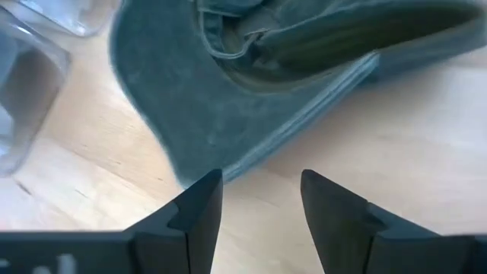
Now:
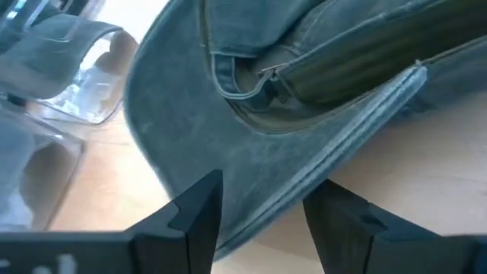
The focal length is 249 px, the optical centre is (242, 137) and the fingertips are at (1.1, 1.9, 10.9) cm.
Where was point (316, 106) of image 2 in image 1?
[294, 69]
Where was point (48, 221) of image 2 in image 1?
[36, 130]
